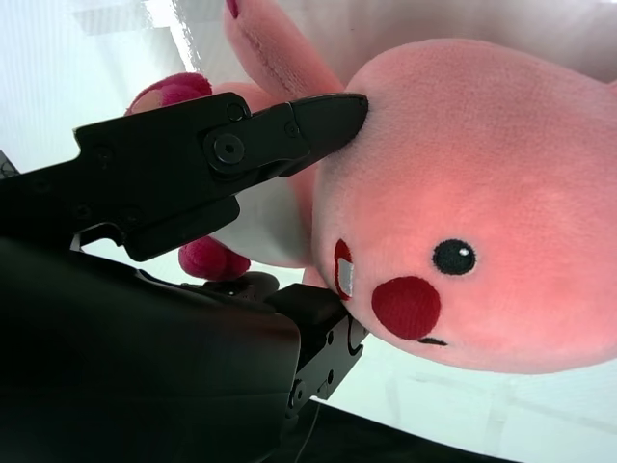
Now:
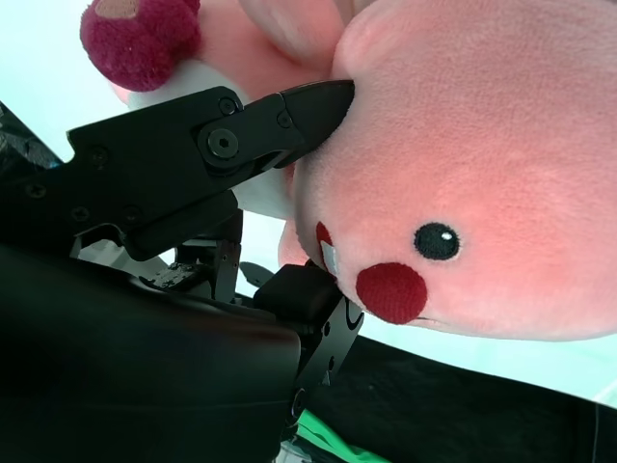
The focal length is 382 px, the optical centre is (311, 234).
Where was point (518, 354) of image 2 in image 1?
[529, 439]
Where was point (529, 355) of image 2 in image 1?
[542, 440]
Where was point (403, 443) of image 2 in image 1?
out of view
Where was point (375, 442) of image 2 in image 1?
out of view
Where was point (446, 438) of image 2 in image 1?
out of view
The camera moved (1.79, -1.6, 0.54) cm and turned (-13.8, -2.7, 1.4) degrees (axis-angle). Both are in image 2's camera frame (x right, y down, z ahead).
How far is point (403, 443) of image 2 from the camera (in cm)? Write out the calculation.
Same point in image 1: out of view, so can't triangulate
Estimated depth ~ 75.6 cm
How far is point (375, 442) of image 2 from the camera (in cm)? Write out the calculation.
Same point in image 1: out of view, so can't triangulate
Estimated depth ~ 75.8 cm
